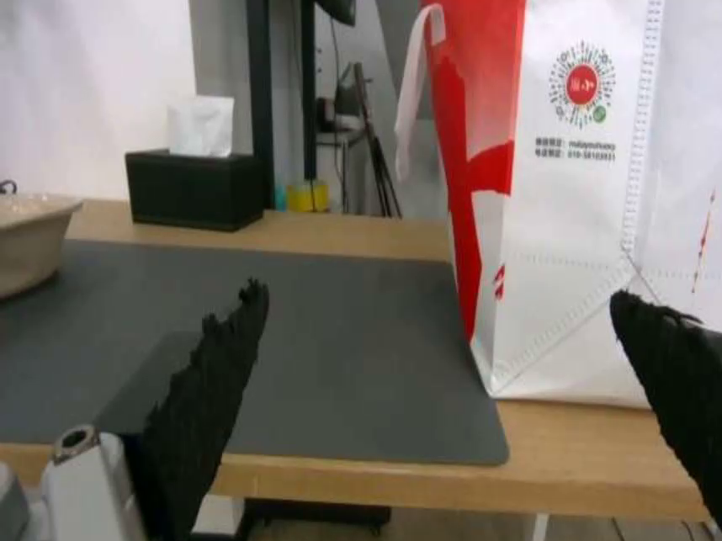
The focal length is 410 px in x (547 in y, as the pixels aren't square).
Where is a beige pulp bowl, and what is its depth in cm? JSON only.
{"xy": [24, 236], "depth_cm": 45.5}
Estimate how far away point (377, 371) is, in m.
0.392
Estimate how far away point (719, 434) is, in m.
0.087
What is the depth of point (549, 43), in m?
0.300
